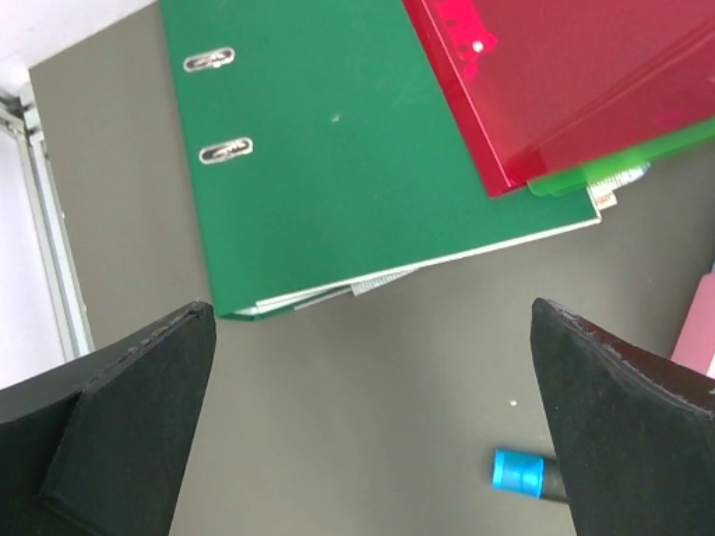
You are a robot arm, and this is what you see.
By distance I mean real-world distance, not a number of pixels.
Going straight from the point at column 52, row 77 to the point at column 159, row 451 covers 55.8 centimetres.
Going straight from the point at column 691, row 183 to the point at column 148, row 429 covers 41.3 centimetres.
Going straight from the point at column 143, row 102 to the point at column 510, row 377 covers 41.1 centimetres.
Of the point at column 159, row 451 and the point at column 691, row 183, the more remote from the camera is the point at column 691, row 183.
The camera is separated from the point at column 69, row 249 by 51.1 centimetres.
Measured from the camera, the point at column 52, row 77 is 54.5 centimetres away.
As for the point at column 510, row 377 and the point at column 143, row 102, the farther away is the point at column 143, row 102.
